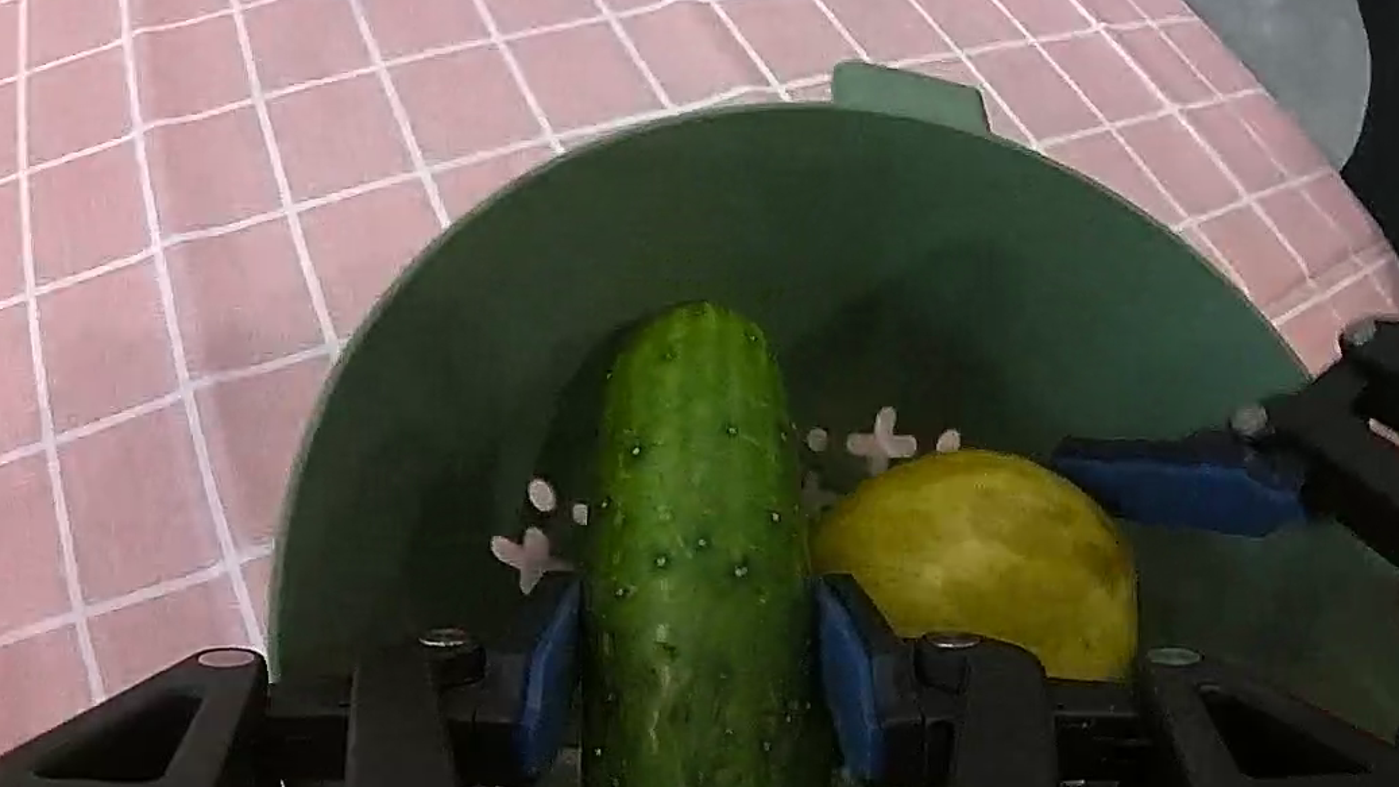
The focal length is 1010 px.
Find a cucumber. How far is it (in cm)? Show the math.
Location: (699, 578)
Endpoints: (584, 590), (810, 590)
Apparent size = 810 - 584 = 226 px
Real size ≈ 3.1 cm
Distance = focal length · real size / apparent size = 1010 · 3.1 / 226 = 13.9 cm
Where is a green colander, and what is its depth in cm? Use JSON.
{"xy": [976, 213], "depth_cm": 20.1}
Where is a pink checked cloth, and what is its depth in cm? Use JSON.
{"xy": [166, 132], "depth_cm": 25.9}
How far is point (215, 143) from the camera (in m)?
0.260
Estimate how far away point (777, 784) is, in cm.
12.3
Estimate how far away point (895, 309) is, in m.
0.217
